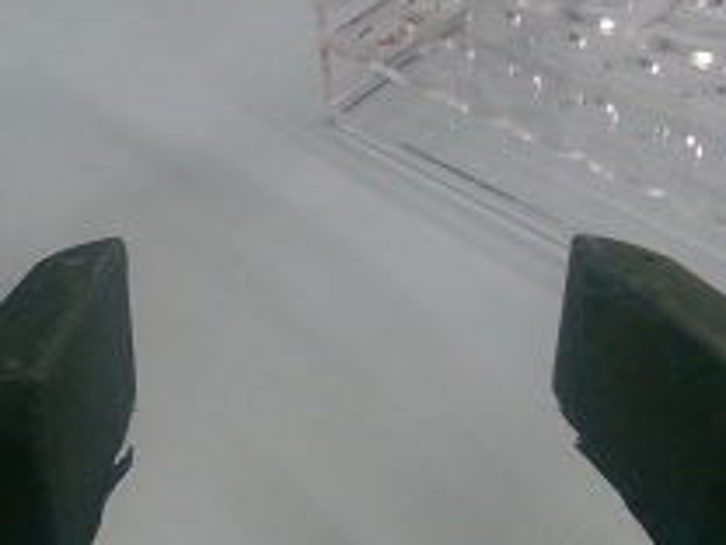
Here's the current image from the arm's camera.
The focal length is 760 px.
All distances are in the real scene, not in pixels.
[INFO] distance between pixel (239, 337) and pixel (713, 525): 147mm
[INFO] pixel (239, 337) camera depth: 210mm
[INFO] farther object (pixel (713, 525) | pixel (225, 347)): pixel (225, 347)
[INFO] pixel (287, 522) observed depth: 172mm
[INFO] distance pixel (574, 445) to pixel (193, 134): 170mm
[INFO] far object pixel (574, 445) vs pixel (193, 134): pixel (193, 134)
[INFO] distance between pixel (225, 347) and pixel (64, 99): 147mm
